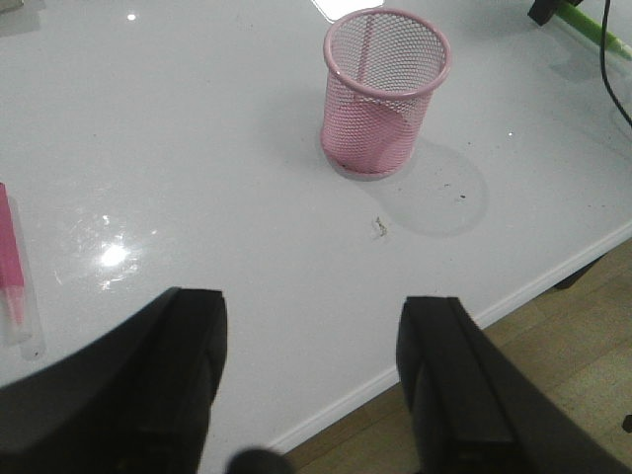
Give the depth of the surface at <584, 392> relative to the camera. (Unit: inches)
The depth is 43.2 in.
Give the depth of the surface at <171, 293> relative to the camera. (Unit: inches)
The depth is 4.3 in.
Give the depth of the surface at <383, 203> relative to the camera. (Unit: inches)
The depth is 15.3 in.
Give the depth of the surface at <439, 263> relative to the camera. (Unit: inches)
The depth is 14.4 in.
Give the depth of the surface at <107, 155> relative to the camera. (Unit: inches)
The depth is 15.8 in.
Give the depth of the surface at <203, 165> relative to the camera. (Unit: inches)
The depth is 15.8 in.
